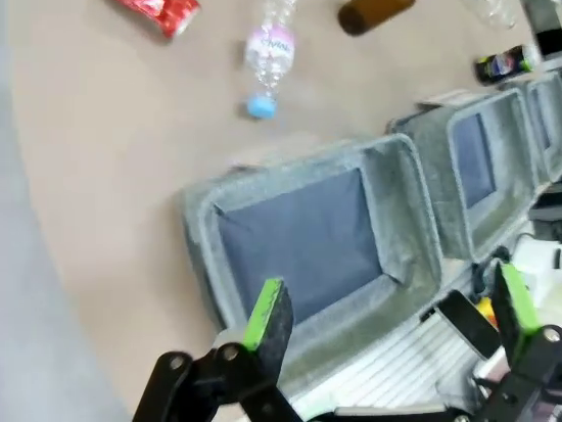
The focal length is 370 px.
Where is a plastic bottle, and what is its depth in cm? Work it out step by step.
Location: (271, 44)
Edges: (246, 48), (293, 50)
Apparent size = √((293 - 246)² + (50 - 48)²) = 47 px
Actual size ≈ 5.3 cm
Distance from the camera = focal length × actual size / apparent size = 370 × 5.3 / 47 = 41.7 cm
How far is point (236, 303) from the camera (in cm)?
37.2
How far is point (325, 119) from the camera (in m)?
0.48
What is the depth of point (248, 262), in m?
0.40
